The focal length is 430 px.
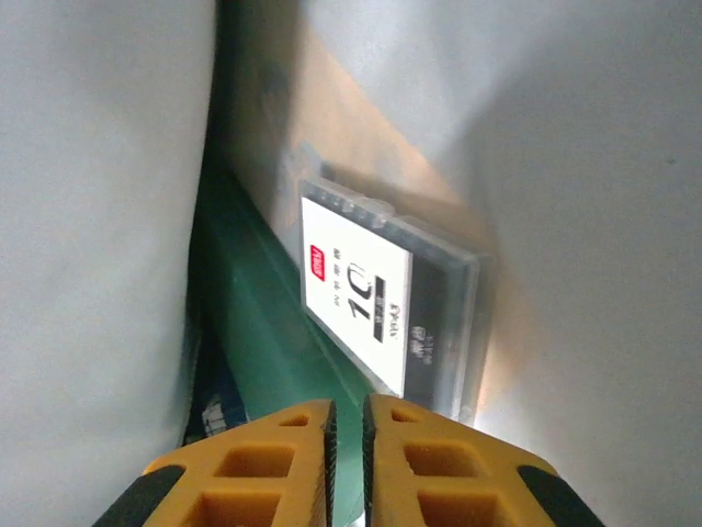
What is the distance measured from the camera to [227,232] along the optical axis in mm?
187

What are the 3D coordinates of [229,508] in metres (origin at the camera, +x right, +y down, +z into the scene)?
(-0.017, 0.035, 0.060)

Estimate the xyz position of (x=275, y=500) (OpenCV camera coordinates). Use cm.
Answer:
(-1.0, 3.2, 5.8)

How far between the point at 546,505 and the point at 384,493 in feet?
0.068

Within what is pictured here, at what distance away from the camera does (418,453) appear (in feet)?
0.235

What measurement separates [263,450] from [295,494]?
1.6cm

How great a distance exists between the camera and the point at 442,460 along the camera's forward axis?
7.2cm

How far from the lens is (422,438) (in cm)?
7.2

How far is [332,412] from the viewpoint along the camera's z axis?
8.6 centimetres

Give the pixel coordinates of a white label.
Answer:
(378, 296)

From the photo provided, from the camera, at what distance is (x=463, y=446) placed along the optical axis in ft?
0.231

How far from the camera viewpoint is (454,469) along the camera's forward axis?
0.237ft

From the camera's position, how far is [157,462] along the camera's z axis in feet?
0.214
